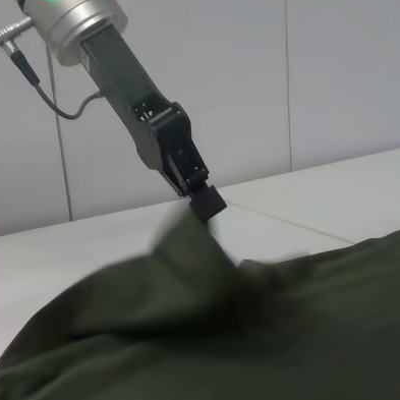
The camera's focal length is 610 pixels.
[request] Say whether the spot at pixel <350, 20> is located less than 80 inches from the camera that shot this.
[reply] Yes.
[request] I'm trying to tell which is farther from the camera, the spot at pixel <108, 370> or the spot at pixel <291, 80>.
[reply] The spot at pixel <291, 80>.
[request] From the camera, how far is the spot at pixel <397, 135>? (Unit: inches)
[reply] Roughly 45.6 inches.
